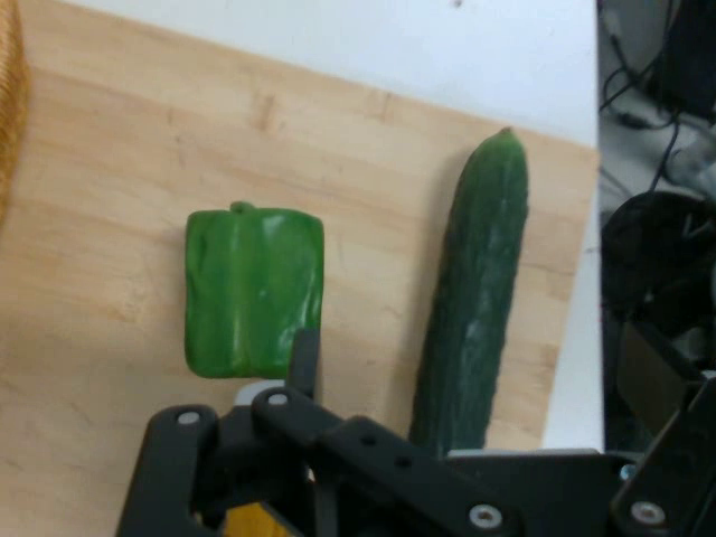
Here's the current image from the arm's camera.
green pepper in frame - yes
